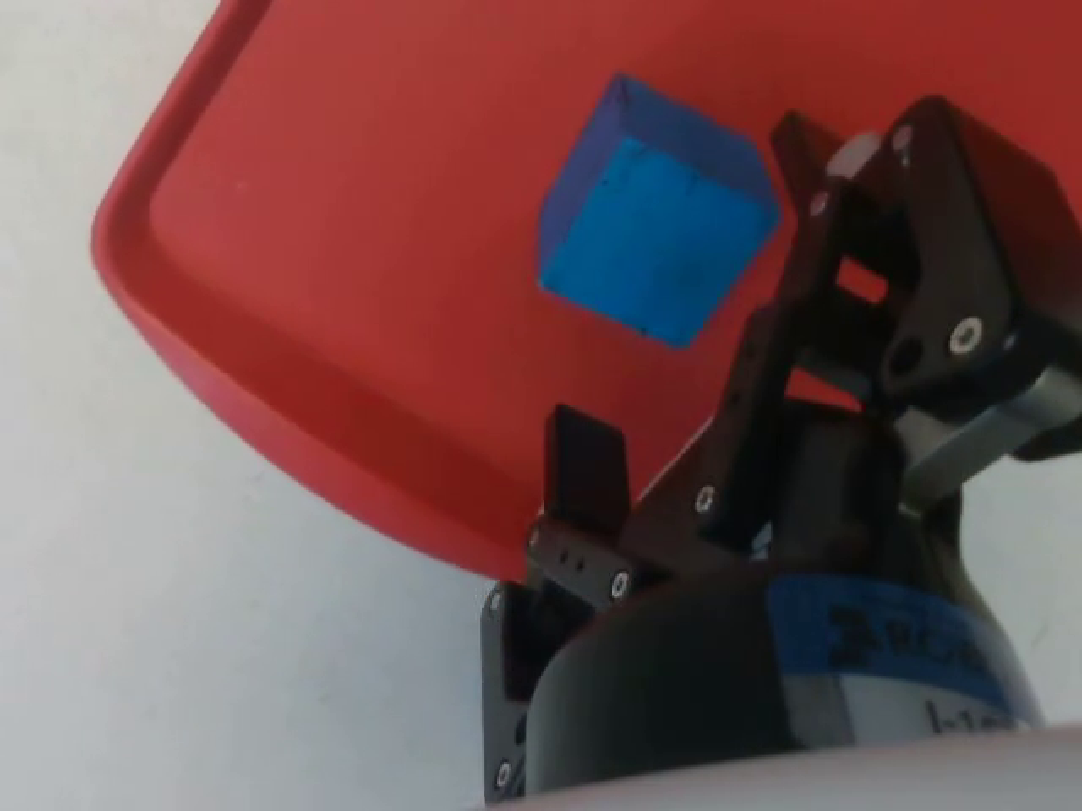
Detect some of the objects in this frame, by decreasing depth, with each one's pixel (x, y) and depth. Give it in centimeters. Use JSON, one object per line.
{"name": "red tray", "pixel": [325, 223], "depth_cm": 33.1}
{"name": "blue cube", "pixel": [658, 208], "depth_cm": 27.2}

